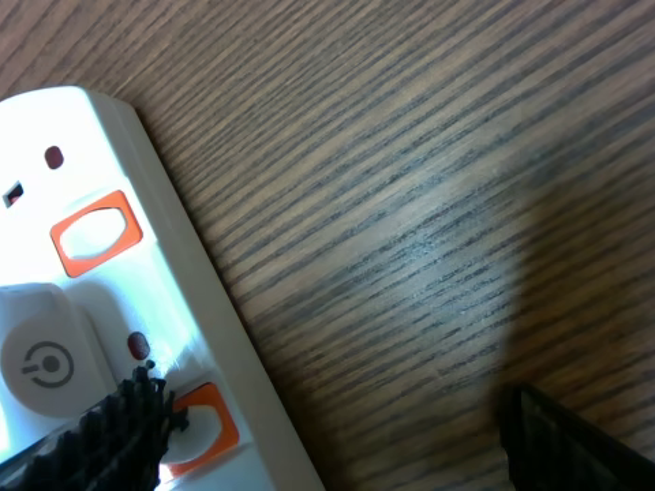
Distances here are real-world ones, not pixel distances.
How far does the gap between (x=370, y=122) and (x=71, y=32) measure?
112 millimetres

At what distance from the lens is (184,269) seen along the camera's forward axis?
0.115 meters

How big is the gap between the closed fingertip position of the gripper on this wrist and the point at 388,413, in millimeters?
20

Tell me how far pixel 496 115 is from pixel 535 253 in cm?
3.2

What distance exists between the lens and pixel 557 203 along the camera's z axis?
9.4cm

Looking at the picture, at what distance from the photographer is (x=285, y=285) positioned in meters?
0.119

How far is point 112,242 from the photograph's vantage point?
112 millimetres

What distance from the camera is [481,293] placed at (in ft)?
0.330

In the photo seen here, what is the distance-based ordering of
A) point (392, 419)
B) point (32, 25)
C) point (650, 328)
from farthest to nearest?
point (32, 25)
point (392, 419)
point (650, 328)

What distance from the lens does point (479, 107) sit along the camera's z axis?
0.101 meters

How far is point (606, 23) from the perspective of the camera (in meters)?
0.091

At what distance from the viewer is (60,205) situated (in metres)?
0.116

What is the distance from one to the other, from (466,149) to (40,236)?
0.110m

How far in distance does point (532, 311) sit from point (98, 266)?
104 mm

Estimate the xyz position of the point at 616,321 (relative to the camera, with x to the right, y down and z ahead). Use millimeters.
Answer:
(61, 16, 91)

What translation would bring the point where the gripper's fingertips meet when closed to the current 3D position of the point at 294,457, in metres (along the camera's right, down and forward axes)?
(-0.011, 0.018, 0.015)

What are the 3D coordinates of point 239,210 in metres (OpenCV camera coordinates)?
(-0.024, -0.010, 0.125)

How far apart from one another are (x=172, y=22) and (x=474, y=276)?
114 mm

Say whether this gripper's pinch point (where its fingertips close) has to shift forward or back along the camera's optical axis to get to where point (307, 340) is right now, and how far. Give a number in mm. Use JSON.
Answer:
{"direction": "forward", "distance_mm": 22}

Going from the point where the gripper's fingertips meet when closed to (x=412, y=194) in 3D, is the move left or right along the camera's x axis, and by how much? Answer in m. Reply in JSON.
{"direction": "right", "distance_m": 0.018}

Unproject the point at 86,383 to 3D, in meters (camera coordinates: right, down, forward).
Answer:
(-0.048, 0.028, 0.090)

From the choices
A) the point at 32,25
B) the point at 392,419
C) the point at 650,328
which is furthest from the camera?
the point at 32,25

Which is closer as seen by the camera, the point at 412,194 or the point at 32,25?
the point at 412,194

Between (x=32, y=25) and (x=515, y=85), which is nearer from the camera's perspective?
(x=515, y=85)

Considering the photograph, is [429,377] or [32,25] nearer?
[429,377]

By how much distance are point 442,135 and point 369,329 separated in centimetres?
5.0

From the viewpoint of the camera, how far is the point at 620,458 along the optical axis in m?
0.061
